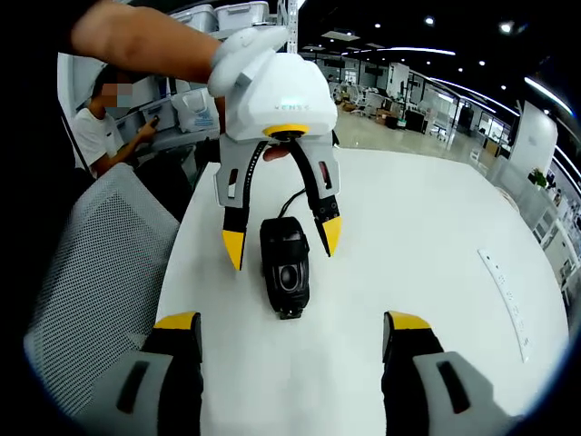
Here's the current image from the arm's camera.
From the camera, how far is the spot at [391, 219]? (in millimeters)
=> Around 323 millimeters.
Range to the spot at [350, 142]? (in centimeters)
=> Around 274.5 centimeters.
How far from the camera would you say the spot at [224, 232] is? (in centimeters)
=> Around 18.0 centimeters.
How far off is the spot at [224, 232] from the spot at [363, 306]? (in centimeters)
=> Around 18.2 centimeters.
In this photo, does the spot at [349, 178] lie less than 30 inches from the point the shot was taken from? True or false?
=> True.
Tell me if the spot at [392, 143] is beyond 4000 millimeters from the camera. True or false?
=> False.
